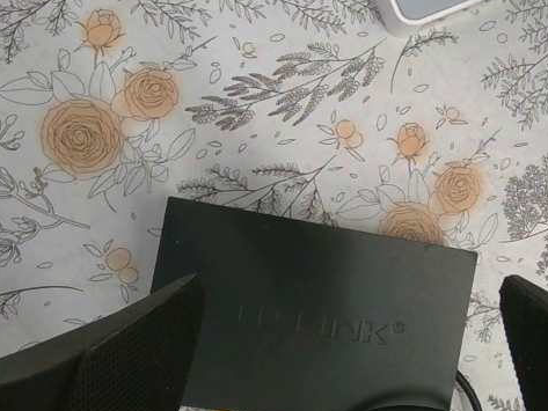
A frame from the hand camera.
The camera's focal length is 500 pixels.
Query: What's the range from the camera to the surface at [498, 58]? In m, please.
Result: approx. 0.278 m
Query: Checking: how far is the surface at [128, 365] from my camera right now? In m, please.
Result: approx. 0.106 m
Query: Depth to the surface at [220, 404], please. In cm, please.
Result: approx. 24.8 cm
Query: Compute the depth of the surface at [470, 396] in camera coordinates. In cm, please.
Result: approx. 26.8 cm
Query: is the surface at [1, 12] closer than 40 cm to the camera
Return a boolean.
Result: true
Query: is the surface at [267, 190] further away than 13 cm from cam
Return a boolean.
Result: true
